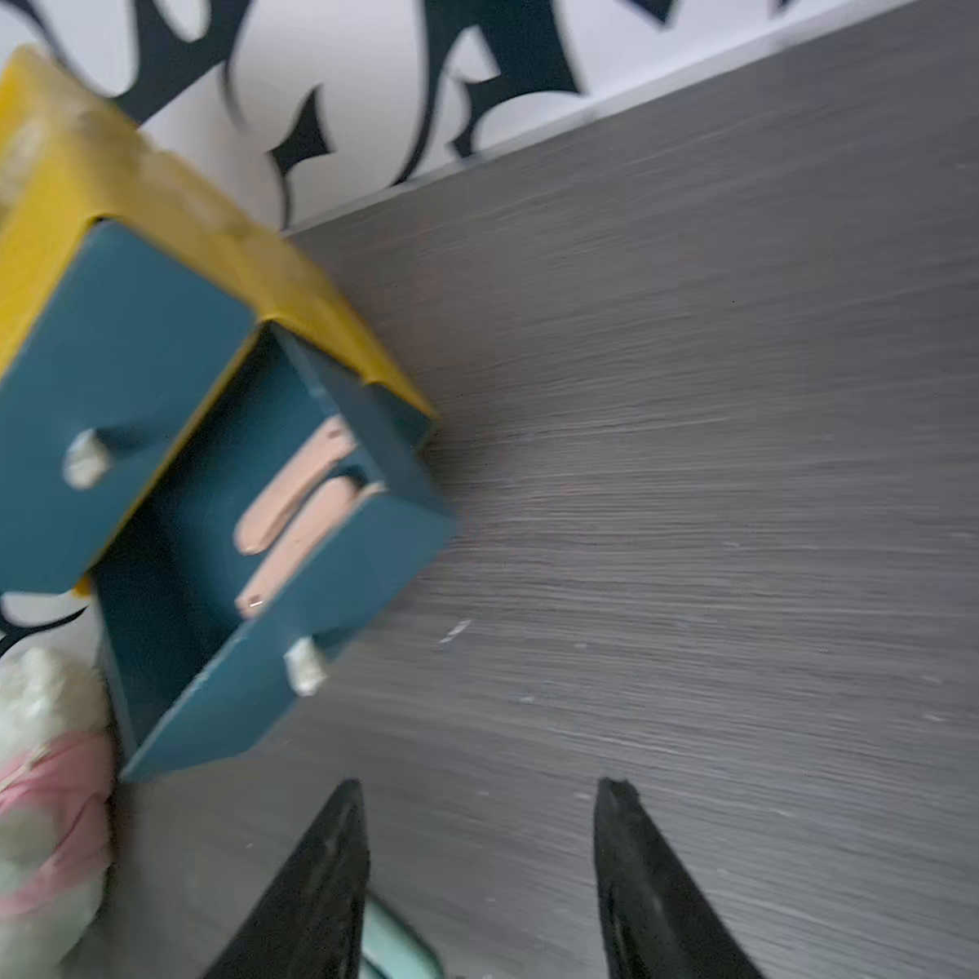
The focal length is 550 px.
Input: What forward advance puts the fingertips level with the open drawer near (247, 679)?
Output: 12.4cm
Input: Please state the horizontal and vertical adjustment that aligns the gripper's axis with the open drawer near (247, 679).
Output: 11.4cm left, 9.4cm down
